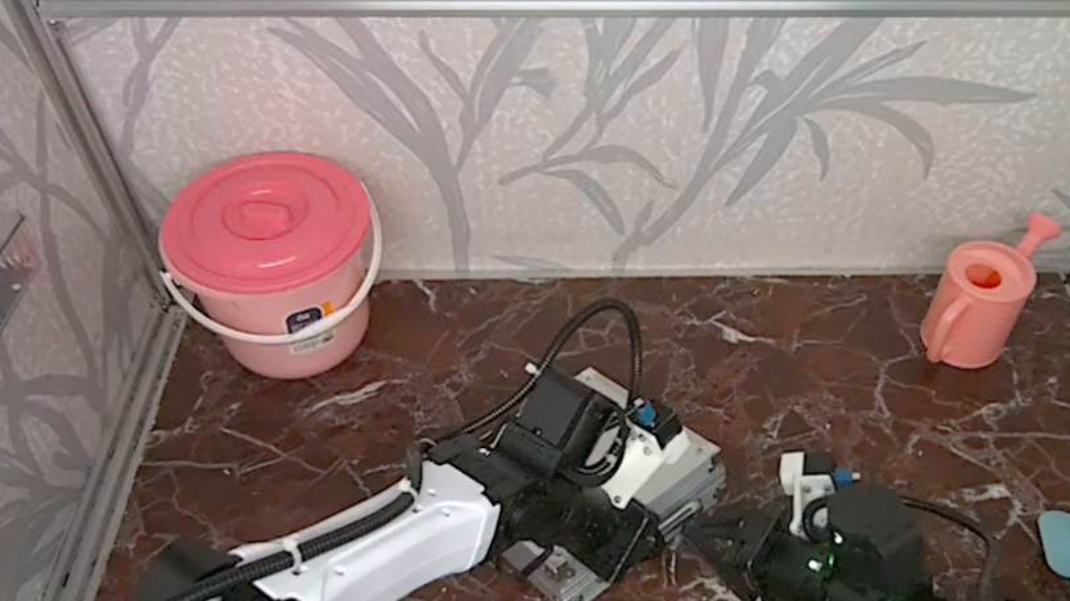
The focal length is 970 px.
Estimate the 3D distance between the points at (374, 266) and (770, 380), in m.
0.47
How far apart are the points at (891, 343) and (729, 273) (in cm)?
22.3
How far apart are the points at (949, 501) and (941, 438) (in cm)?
8.3
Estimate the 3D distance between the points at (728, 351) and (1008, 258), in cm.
33.0
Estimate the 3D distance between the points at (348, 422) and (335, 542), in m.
0.57
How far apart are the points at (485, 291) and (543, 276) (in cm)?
7.6
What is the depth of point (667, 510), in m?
0.91
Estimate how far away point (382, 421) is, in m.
1.10
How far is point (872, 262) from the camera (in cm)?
127.0
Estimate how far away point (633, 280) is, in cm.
124.0
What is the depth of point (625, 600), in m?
0.96
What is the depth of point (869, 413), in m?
1.10
